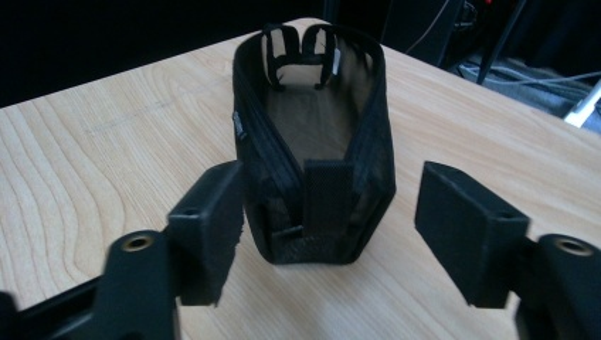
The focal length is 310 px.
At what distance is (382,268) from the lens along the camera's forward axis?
0.176 m

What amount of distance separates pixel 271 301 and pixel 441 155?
0.580 feet

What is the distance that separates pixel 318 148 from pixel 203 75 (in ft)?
0.532

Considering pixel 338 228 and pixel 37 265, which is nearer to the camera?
pixel 338 228

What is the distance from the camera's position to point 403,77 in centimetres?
34.0

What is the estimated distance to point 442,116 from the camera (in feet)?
0.950

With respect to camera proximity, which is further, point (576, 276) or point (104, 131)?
point (104, 131)

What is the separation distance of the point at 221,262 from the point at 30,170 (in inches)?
8.74

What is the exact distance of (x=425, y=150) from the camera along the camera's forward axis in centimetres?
25.3

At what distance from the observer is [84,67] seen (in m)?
0.477

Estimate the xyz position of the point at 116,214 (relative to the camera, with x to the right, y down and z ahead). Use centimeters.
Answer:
(-11.6, 2.9, 19.4)

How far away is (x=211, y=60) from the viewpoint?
0.350 meters

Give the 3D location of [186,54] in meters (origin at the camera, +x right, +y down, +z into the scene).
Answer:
(-0.133, -0.134, 0.358)

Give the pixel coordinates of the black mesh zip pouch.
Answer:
[312, 142]

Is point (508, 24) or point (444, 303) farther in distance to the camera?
point (508, 24)

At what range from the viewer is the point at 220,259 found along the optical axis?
0.077 metres

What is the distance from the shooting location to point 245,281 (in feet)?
0.548

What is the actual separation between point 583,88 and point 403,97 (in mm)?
1748
